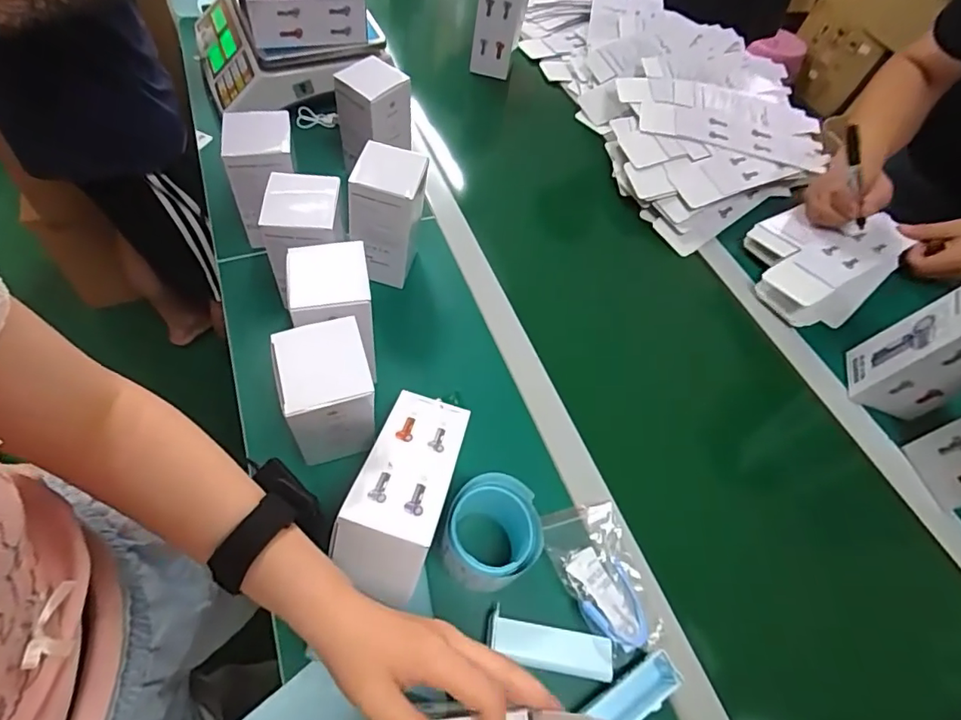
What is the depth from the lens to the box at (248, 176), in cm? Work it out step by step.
Opposite edges: (249, 112), (262, 249)
Real size across the view ~ 17.0 cm
Size in pixels = sqrt((262 - 249)**2 + (249 - 112)**2) = 138 px
Focal length ~ 530 px
Distance from the camera = focal length * real size / size in pixels = 530 * 17.0 / 138 = 65.3 cm
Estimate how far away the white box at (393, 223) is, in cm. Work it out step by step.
Opposite edges: (398, 147), (371, 280)
Real size across the view ~ 16.1 cm
Size in pixels = sqrt((398 - 371)**2 + (280 - 147)**2) = 136 px
Distance from the camera = focal length * real size / size in pixels = 530 * 16.1 / 136 = 62.7 cm
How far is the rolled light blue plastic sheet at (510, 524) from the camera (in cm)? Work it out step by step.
Opposite edges: (492, 472), (492, 592)
Real size across the view ~ 10.6 cm
Size in pixels = 592 - 472 = 120 px
Distance from the camera = focal length * real size / size in pixels = 530 * 10.6 / 120 = 46.8 cm
